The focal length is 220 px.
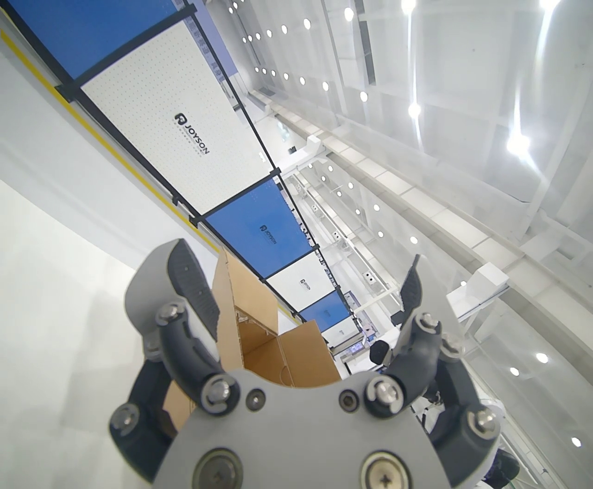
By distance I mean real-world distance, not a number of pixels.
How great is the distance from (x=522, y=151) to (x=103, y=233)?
30.035 feet

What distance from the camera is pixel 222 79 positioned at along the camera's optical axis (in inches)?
74.99

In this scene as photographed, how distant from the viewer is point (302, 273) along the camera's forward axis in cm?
386.3

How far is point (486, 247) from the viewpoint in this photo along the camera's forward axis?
267.16 inches

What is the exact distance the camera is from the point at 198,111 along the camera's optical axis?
1990 mm

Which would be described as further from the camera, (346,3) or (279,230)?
(346,3)

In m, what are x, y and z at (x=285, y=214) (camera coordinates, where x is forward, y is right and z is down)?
(2.973, -0.224, -0.399)

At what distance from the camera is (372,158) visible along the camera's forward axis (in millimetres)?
10323

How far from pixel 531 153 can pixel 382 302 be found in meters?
6.93

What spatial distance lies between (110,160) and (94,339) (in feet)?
6.69

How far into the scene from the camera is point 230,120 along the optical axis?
6.953 ft

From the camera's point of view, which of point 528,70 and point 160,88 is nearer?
point 160,88

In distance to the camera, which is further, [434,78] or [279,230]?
[434,78]

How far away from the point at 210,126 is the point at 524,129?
8004 mm

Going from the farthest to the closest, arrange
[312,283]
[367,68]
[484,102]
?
[367,68] > [484,102] > [312,283]

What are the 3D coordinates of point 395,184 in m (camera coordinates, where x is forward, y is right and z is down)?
(9.206, 3.891, -2.500)

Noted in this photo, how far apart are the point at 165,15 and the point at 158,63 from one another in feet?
1.12

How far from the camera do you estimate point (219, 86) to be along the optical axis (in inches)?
75.87

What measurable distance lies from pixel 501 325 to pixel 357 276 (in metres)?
5.59

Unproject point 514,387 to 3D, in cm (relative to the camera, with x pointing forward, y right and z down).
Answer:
(812.4, 857.3, 584.1)

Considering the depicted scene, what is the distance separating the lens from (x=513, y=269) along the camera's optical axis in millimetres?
6135

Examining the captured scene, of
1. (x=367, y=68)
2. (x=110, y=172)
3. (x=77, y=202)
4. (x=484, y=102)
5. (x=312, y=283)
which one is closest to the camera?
(x=77, y=202)

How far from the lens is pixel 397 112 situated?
8381mm
